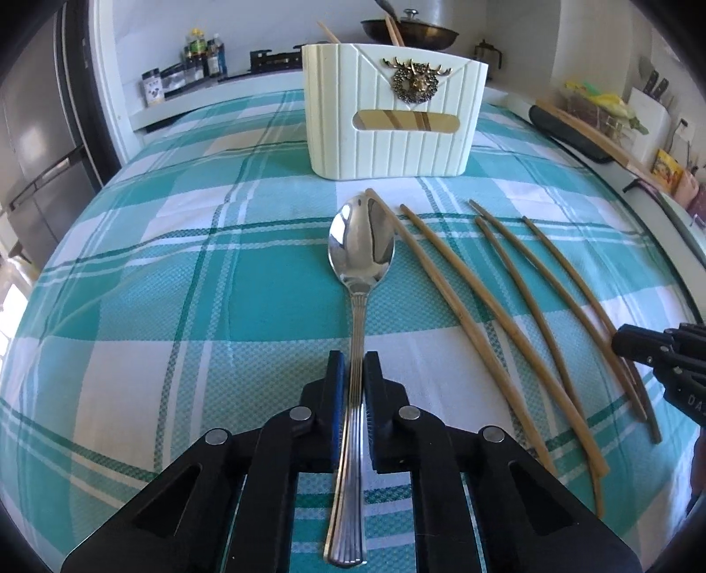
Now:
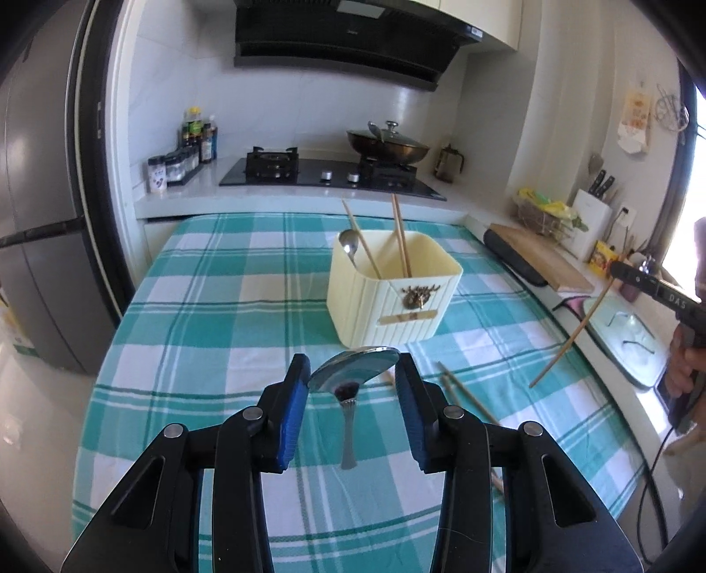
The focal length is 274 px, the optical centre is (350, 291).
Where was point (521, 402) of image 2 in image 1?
[608, 286]
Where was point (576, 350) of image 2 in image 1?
[659, 248]
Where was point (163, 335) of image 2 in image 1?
[109, 203]
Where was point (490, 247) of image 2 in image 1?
[537, 125]
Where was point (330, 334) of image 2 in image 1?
[302, 166]
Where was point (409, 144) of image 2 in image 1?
[432, 25]
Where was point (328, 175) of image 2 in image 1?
hidden
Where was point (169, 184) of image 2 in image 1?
[167, 94]
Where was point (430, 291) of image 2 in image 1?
[436, 74]
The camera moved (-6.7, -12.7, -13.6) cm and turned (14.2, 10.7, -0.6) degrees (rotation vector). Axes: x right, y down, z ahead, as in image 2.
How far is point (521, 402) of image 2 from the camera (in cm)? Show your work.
Same point in image 1: (608, 286)
Lens distortion: too large to triangulate
Depth by eye ≈ 33.4 cm
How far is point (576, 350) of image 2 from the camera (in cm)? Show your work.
Same point in image 1: (659, 248)
Lens distortion: too large to triangulate
Depth by eye ≈ 43.3 cm
